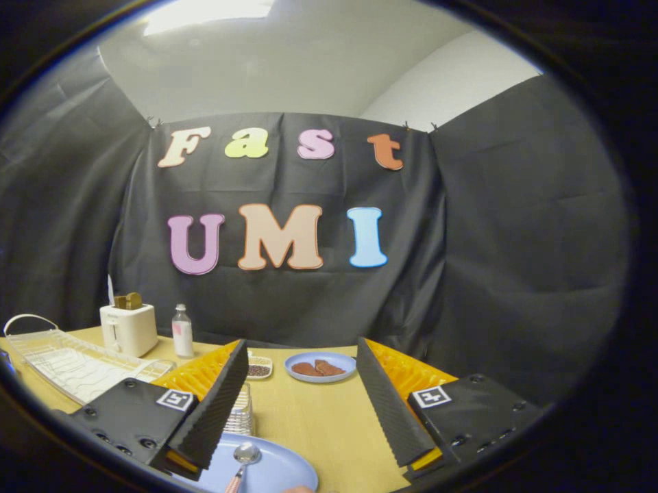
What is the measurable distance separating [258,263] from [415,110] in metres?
1.734

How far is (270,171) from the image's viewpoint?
1.045 meters

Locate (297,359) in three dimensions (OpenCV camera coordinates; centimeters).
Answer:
(-8.7, 39.3, 59.4)

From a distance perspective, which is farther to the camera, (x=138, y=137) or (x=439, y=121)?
(x=439, y=121)

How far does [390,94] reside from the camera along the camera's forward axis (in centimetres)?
172.1

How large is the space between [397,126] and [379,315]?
4.222 feet

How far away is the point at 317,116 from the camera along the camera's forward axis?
46.85 inches

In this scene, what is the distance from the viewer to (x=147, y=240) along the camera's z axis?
33.53 inches

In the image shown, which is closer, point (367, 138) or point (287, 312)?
point (287, 312)

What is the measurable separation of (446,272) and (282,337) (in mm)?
811

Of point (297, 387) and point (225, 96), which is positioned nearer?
point (297, 387)

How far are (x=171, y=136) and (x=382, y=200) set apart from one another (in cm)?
136.5

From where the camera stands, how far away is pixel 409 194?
3.478ft

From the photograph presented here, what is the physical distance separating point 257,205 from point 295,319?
620 mm

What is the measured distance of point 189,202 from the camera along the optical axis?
951 millimetres

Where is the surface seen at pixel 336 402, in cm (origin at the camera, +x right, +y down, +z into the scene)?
(2.7, 37.9, 36.5)

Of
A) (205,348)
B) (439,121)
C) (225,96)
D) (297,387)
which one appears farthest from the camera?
(225,96)

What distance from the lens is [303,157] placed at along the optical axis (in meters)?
1.093

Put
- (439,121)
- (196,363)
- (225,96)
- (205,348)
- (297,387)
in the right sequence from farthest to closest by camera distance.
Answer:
(225,96) > (439,121) > (205,348) > (297,387) > (196,363)

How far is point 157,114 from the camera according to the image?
101.8 cm

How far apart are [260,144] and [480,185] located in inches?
44.94

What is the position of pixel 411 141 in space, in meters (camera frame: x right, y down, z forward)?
(0.511, -0.725, 1.150)

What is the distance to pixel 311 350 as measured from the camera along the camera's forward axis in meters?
0.721
